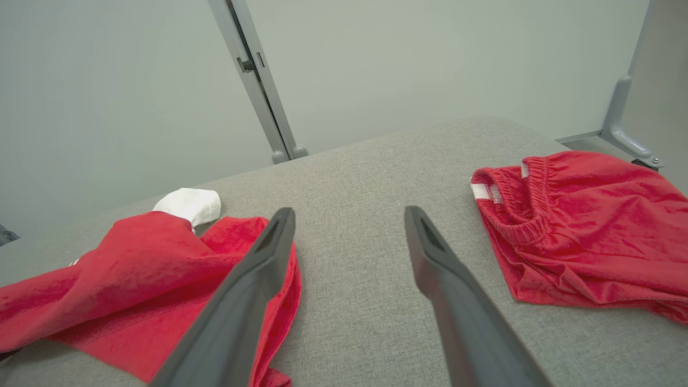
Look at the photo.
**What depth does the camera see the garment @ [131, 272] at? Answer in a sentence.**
Seen from the camera, the garment @ [131, 272] lies at a depth of 23.1cm.

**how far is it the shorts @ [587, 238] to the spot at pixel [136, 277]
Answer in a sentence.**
Taking depth into account, the shorts @ [587, 238] and the spot at pixel [136, 277] are 36.5cm apart.

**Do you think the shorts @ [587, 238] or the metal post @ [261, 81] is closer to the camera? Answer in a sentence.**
When the shorts @ [587, 238] and the metal post @ [261, 81] are compared by distance to the camera, the closer is the shorts.

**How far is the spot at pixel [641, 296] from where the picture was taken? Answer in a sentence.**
The estimated depth of the spot at pixel [641, 296] from the camera is 17.5cm.

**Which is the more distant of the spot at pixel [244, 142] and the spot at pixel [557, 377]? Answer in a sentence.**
Comparing the spot at pixel [557, 377] and the spot at pixel [244, 142], the more distant object is the spot at pixel [244, 142].

